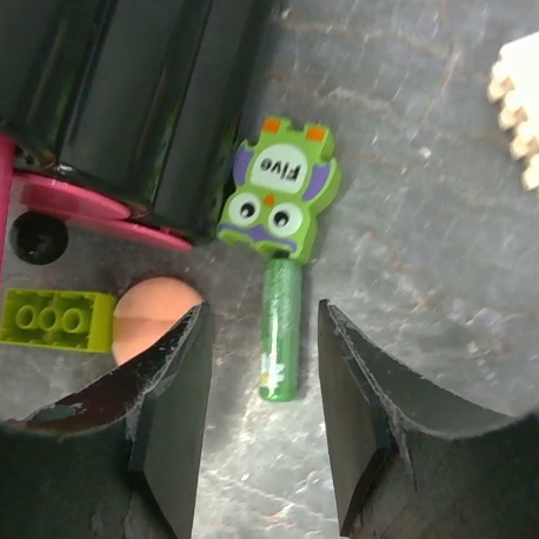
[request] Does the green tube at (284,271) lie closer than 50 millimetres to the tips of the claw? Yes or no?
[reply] no
